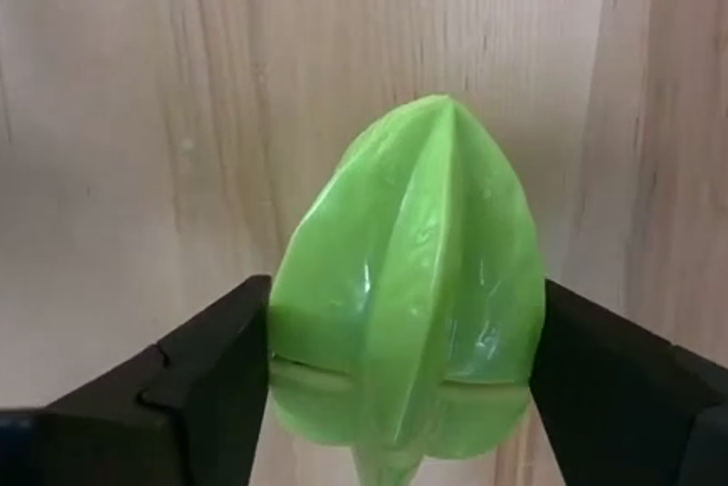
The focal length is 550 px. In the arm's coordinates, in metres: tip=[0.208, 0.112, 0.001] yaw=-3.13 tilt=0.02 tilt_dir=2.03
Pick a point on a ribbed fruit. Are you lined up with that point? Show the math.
Ribbed fruit: at (407, 290)
Where the gripper would land: (407, 305)
Offset right in the image ~ -0.003 m
Offset up in the image ~ 0.016 m
Image right, in the arm's axes = (cos(yaw), sin(yaw)) = (cos(-3.13), sin(-3.13)) = (-1.000, -0.012)
Image up, in the arm's axes = (-sin(yaw), cos(yaw)) = (0.012, -1.000)
Move = offset right * image right + offset up * image up = -0.003 * (-1.000, -0.012) + 0.016 * (0.012, -1.000) = (0.003, -0.016) m
Goal = tip + move = (0.208, 0.112) + (0.003, -0.016) = (0.211, 0.096) m
Distance to move = sqrt(0.003**2 + (-0.016)**2) = 0.016 m
Lined up (within 0.02 m)? 0.016 < 0.02, so yes
